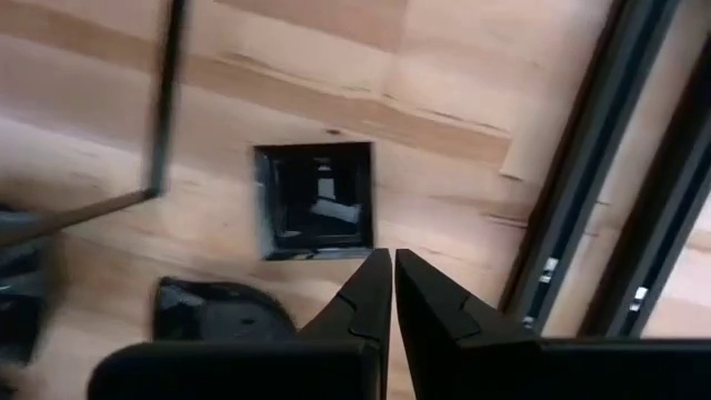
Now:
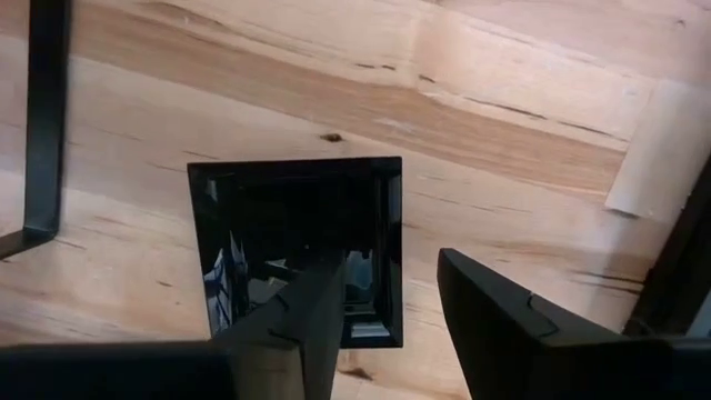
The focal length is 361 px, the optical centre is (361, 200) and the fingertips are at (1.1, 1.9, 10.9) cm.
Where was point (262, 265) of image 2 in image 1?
[290, 208]
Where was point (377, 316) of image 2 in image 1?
[363, 242]
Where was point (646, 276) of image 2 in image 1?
[528, 217]
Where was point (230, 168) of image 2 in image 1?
[275, 149]
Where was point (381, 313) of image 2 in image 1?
[365, 241]
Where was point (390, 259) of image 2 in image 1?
[369, 205]
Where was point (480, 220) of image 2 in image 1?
[424, 181]
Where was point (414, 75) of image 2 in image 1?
[382, 94]
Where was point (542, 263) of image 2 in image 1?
[463, 210]
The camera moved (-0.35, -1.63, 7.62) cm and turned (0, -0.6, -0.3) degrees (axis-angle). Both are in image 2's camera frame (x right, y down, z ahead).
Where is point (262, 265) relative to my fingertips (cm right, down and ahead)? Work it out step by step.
Match in image 1: (290, 208)
Lens distortion: small
Without the rotation = (290, 208) rotated by (0, 0.6, 0.3) degrees = (294, 208)
Disparity in y = 208 − 265 = -57 px
Pixels from centre = 208 − 200 = 8 px
Depth = (focal length × move down − pixels from centre × move ahead) ÷ disparity = (361 × (-1.63) − 8 × 7.62) ÷ (-57) = (-588.43 − 60.96) ÷ (-57) = -649.39 ÷ (-57) = 11.4 cm
Right of the camera = (x − centre x) × depth ÷ focal length = (262 − 361) × 11.4 ÷ 361 = -3.1 cm
Down from the camera = (y − centre y) × depth ÷ focal length = (265 − 200) × 11.4 ÷ 361 = 2.1 cm
From the fingertips = (right, down, depth) − fingertips = (-3.1, 2.1, 11.4) − (1.1, 1.9, 10.9) = (-4.2, 0.2, 0.5) cm
Would closing now pinch that exact spot? maybe
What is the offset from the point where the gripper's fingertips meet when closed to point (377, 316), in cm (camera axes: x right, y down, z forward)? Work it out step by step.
Match in image 1: (363, 242)
Lens distortion: small
Without the rotation = (363, 242) rotated by (0, 0.6, 0.3) degrees = (367, 242)
Disparity in y = 242 − 316 = -74 px
Pixels from centre = 242 − 200 = 42 px
Depth = (focal length × move down − pixels from centre × move ahead) ÷ disparity = (361 × (-1.63) − 42 × 7.62) ÷ (-74) = (-588.43 − 320.04) ÷ (-74) = -908.47 ÷ (-74) = 12.3 cm
Right of the camera = (x − centre x) × depth ÷ focal length = (377 − 361) × 12.3 ÷ 361 = 0.5 cm
Down from the camera = (y − centre y) × depth ÷ focal length = (316 − 200) × 12.3 ÷ 361 = 4.0 cm
From the fingertips = (right, down, depth) − fingertips = (0.5, 4.0, 12.3) − (1.1, 1.9, 10.9) = (-0.6, 2.1, 1.4) cm
Would closing now pinch that exact spot? no
